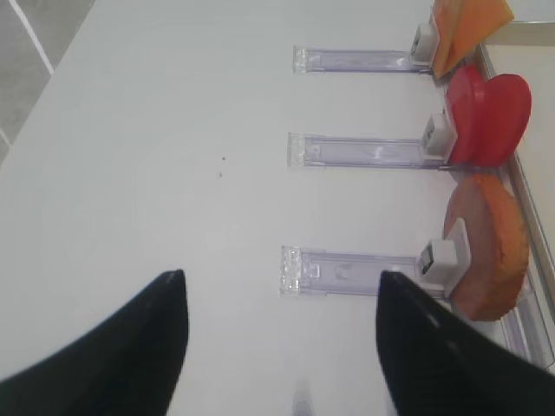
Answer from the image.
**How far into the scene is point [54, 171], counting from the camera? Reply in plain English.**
Its depth is about 40.7 centimetres.

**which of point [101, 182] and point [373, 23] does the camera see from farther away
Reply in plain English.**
Point [373, 23], by depth.

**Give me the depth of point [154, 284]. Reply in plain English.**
10.6 centimetres or so.

